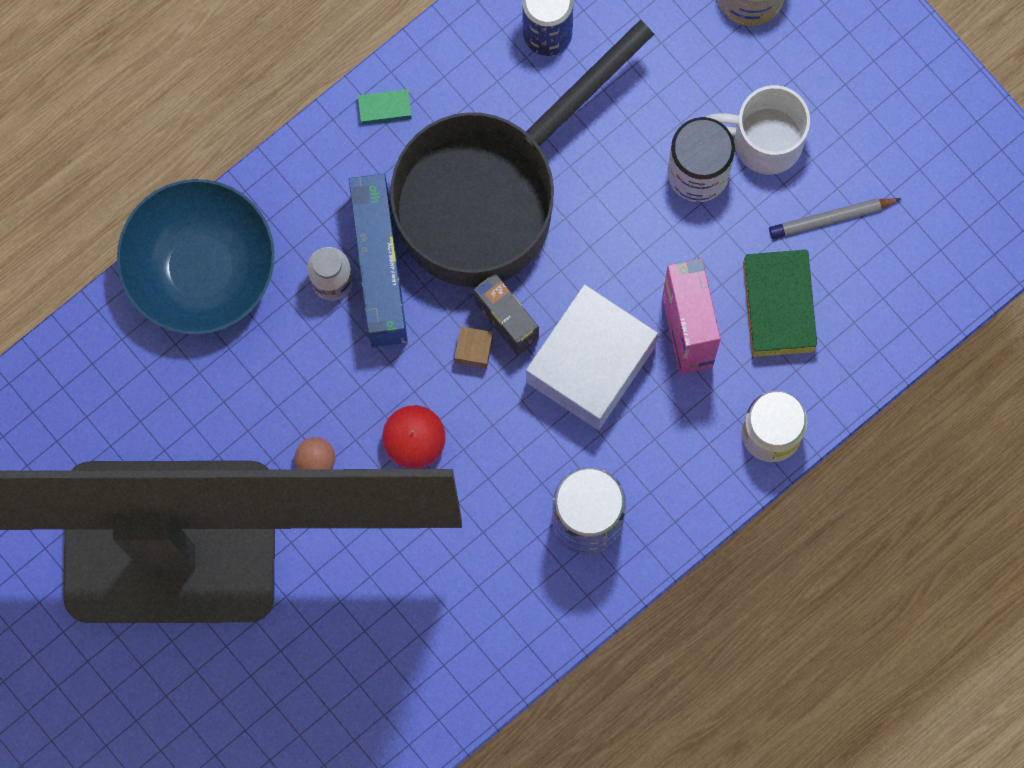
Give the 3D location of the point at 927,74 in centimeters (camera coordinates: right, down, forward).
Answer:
(44.4, -33.0, 398.6)

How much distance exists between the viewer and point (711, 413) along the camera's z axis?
393.0 centimetres

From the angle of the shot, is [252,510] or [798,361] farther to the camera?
[798,361]

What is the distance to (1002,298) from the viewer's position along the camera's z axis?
3947 millimetres

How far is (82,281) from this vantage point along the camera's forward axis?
4903 millimetres

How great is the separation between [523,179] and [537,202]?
0.095 ft

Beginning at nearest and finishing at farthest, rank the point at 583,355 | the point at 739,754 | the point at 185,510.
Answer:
1. the point at 185,510
2. the point at 583,355
3. the point at 739,754

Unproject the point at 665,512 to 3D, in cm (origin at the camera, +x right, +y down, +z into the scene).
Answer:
(16.1, 13.5, 391.3)

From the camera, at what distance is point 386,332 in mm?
3866

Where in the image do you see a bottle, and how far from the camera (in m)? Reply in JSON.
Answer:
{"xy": [330, 273], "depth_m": 3.855}

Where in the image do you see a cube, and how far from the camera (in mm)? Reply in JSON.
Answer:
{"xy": [473, 347], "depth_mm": 3908}

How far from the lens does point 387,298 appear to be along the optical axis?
12.677 feet

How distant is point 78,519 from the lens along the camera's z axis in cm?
368.7

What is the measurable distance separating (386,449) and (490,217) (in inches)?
10.93

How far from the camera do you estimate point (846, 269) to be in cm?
395.3

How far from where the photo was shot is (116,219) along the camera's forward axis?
4.915m

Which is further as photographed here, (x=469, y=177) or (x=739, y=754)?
(x=739, y=754)

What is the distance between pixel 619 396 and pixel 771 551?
0.984 m

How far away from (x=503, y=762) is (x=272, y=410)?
1.007 metres
